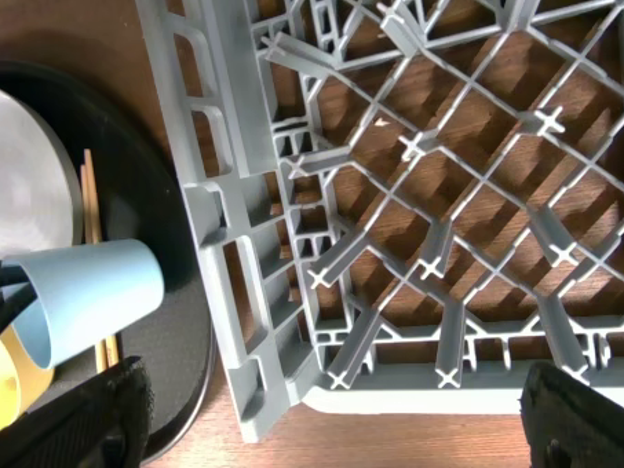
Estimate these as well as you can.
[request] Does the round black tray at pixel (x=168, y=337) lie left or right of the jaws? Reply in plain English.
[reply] The side of the gripper that the round black tray is on is the left.
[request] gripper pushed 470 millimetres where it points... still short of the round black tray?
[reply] No.
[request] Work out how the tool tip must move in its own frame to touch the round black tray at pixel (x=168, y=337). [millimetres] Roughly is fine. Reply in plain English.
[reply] The TCP reaches the round black tray at pixel (x=168, y=337) after a tool-frame translation of 138 millimetres to the left, 169 millimetres down and 220 millimetres forward.
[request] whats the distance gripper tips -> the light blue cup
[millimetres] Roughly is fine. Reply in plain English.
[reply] From the end effector fingertips to the light blue cup it is 253 millimetres.
